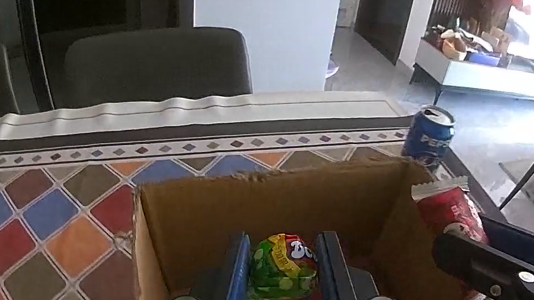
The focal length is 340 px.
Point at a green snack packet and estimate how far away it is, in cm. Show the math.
Pixel: (281, 264)
Edges: (281, 233), (281, 298)
Apparent span = 298 - 233 = 65 px
Physical span ≈ 2.4 cm
Depth = focal length × physical span / apparent span = 340 × 2.4 / 65 = 12.6 cm
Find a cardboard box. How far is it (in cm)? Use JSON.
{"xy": [186, 219], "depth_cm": 24.6}
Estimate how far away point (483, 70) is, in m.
2.129
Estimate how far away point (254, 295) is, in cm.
11.8
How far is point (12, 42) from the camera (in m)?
1.213
